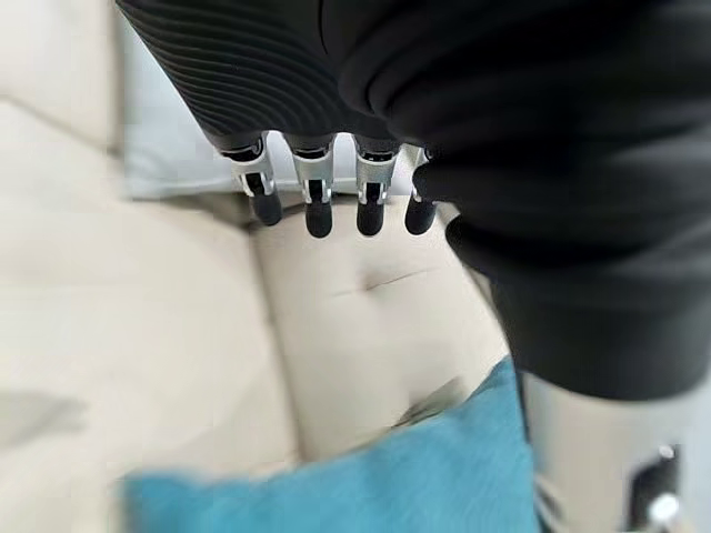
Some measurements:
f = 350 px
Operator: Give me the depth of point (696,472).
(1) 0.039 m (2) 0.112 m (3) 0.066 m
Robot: 3
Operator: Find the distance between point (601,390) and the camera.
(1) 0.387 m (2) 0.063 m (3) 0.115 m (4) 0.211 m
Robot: 2
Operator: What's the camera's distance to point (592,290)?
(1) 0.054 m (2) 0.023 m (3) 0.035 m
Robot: 1
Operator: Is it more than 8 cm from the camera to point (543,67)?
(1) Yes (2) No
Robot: 2
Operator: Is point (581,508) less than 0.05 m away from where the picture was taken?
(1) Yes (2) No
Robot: 2
